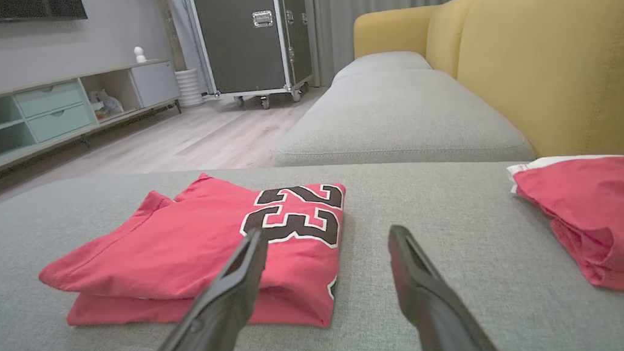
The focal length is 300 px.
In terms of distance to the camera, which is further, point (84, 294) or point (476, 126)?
point (476, 126)

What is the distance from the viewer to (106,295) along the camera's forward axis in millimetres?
206

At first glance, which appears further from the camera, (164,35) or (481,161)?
(164,35)

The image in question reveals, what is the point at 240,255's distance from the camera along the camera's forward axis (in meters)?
0.09

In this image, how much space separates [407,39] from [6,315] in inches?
108.50

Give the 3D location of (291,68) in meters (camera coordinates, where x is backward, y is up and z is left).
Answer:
(-2.649, 0.888, 0.168)

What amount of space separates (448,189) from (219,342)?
12.74 inches

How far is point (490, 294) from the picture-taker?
193 millimetres

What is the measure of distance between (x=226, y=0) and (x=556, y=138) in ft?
8.37

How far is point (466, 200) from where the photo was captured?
1.003 feet

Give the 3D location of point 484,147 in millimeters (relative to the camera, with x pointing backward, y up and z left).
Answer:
(-565, 53, -329)

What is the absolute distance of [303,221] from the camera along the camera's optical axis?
0.23 metres

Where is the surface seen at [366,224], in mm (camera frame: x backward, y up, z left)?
(-279, -47, -52)

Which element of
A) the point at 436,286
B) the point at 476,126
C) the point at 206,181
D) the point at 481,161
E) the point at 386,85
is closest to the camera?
the point at 436,286

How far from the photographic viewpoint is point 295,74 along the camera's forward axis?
2.75 metres

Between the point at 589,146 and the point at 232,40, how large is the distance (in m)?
2.58

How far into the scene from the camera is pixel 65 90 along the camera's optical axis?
196.6cm

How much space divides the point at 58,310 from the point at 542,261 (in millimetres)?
387

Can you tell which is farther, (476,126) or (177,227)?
(476,126)

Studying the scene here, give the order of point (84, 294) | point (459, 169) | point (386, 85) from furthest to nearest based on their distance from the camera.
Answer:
1. point (386, 85)
2. point (459, 169)
3. point (84, 294)

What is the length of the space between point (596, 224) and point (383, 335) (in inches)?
6.89

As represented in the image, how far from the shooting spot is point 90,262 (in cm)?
22.7

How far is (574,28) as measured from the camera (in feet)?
1.67
